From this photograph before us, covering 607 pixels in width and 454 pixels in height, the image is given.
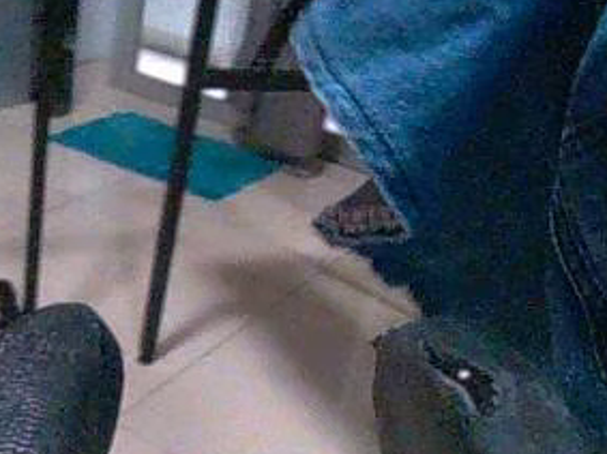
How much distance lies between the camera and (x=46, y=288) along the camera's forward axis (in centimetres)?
143.3

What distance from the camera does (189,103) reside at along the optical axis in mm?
1127

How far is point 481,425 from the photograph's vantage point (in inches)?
2.91

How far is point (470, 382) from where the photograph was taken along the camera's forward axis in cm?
7.9

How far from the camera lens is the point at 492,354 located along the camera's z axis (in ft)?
0.267

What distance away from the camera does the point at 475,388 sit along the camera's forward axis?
7.8cm
